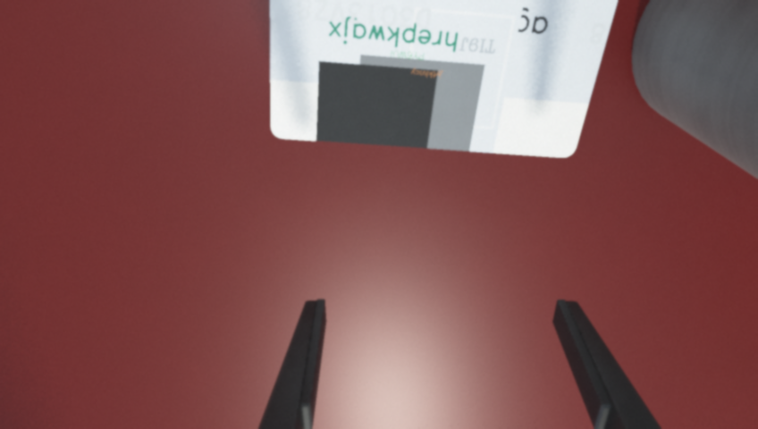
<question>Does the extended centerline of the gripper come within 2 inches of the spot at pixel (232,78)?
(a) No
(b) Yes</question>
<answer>a</answer>
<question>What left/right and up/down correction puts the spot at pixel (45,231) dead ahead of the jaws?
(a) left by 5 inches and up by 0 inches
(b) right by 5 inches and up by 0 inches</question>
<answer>a</answer>
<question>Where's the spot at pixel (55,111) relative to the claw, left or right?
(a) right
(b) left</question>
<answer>b</answer>
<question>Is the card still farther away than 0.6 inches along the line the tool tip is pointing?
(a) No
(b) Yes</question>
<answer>b</answer>
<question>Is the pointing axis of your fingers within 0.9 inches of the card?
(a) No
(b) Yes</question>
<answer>a</answer>
